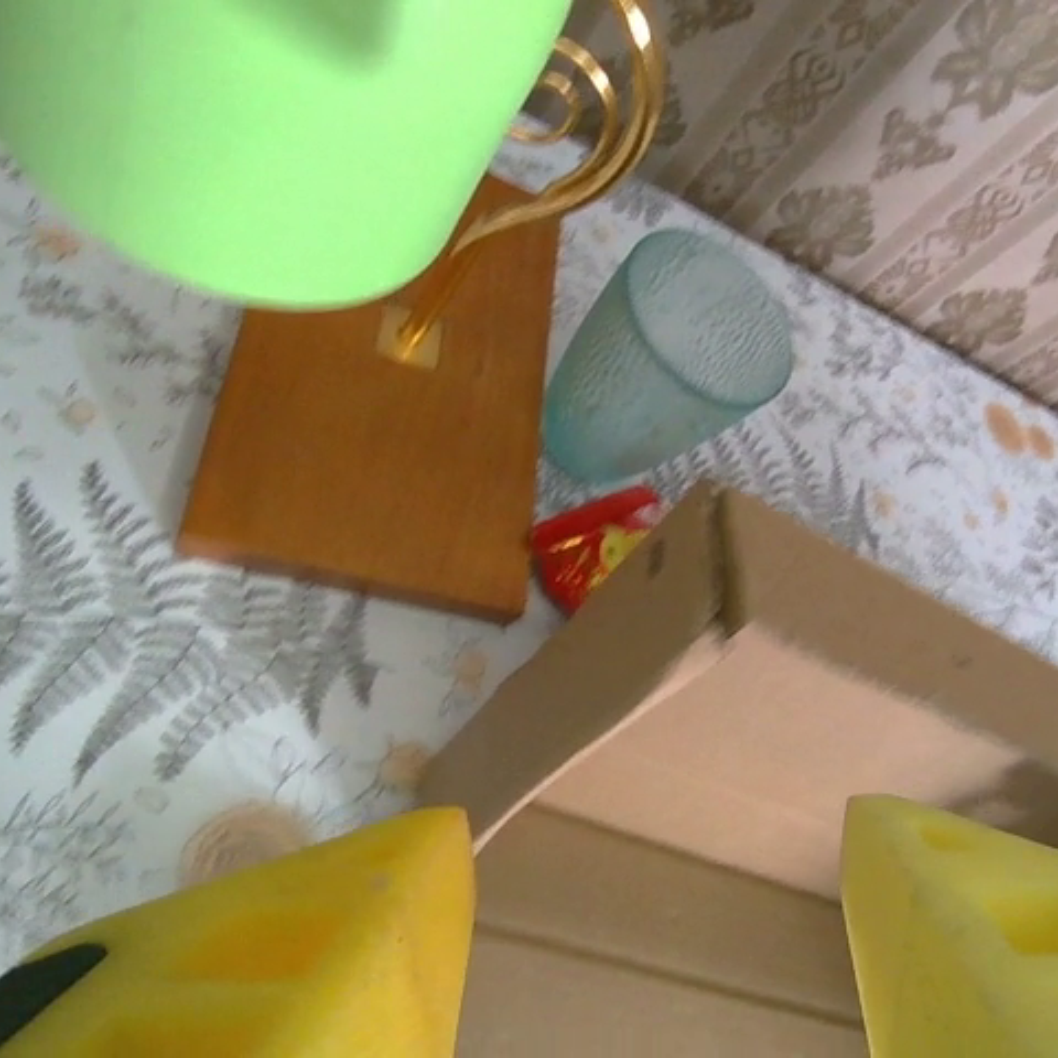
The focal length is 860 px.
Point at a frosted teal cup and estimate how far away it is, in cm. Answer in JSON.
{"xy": [657, 355], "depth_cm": 29.3}
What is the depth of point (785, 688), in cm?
25.2
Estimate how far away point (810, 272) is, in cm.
55.9
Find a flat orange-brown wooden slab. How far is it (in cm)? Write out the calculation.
Position in the image: (373, 441)
Opposite edges: (221, 393), (537, 423)
Size in pixels = √((537 − 221)² + (423 − 393)²) = 317 px
Physical size ≈ 11.9 cm
Depth = focal length × physical size ÷ size in pixels = 860 × 11.9 ÷ 317 = 32.3 cm
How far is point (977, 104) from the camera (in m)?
0.449
